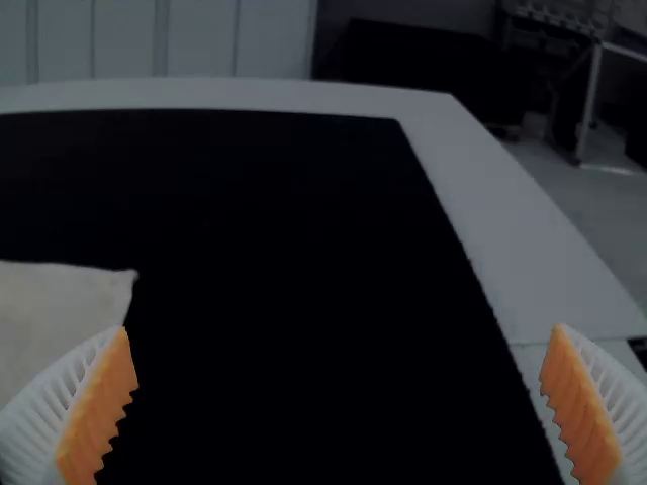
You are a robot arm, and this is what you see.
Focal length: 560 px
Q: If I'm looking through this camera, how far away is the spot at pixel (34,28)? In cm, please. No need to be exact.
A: 310cm
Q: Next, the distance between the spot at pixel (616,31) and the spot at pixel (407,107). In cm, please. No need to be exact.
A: 394cm
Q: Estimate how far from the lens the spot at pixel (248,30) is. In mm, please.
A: 3329mm
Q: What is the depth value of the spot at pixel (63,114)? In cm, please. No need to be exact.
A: 78cm
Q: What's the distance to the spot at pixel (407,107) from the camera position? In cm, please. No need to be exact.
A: 100cm
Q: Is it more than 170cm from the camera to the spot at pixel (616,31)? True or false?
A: true
